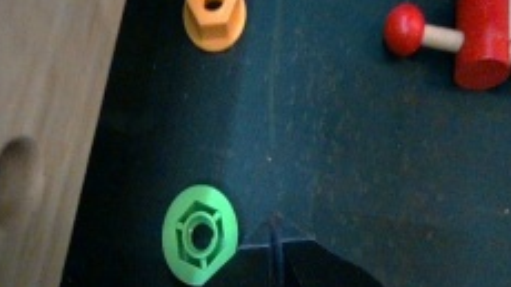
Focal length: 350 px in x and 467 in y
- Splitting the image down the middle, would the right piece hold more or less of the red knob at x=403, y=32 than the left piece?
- More
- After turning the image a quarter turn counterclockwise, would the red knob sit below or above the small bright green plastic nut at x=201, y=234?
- Above
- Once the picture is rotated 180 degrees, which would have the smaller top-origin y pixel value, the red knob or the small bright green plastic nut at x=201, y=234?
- The small bright green plastic nut
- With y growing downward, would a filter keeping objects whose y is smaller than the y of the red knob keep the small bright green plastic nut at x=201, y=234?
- No
